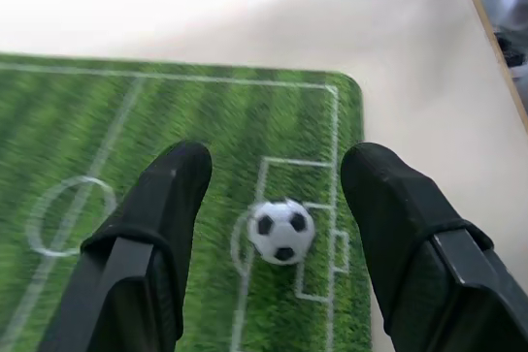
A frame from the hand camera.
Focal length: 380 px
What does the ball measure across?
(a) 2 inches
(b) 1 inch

(b) 1 inch

